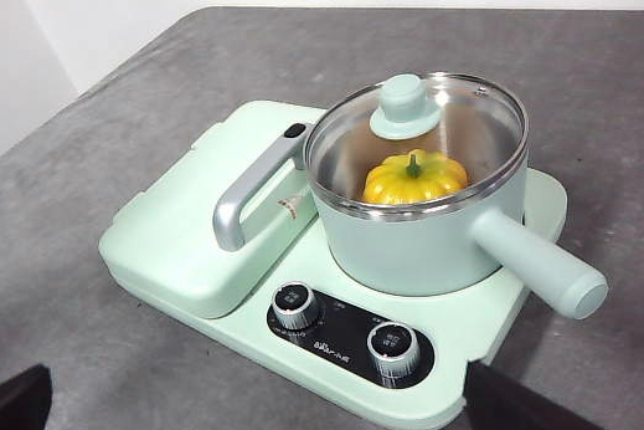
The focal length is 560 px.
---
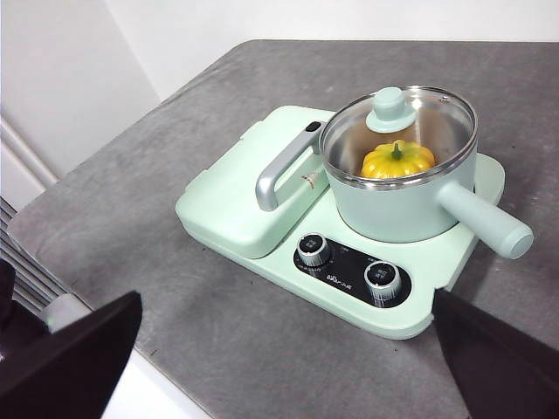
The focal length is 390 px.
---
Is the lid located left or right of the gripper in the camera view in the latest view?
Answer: right
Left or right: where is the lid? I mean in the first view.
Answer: right
